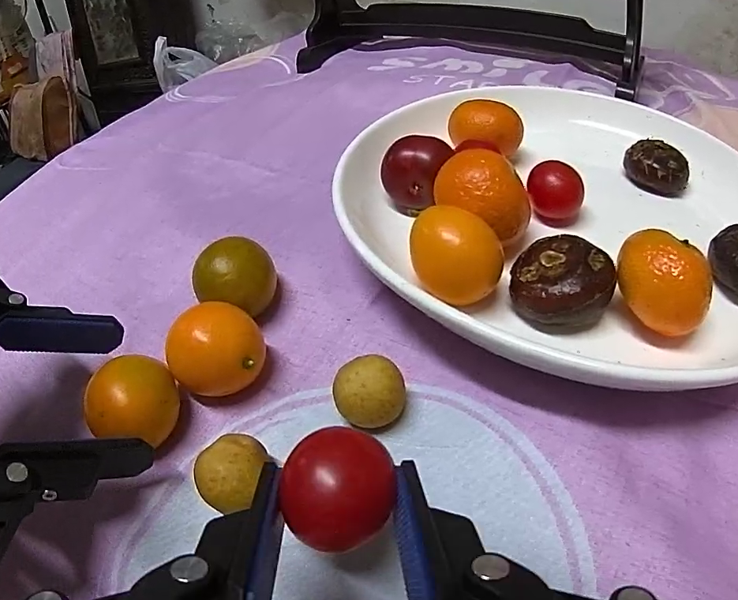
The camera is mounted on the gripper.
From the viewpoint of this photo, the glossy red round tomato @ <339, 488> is 101mm away.
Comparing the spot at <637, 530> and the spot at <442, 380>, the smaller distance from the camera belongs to the spot at <637, 530>.
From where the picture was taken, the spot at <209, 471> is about 137mm away.
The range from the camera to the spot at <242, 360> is 170mm.
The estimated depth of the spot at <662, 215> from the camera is 231mm.
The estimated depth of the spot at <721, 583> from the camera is 103mm.
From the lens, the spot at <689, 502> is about 126mm away.
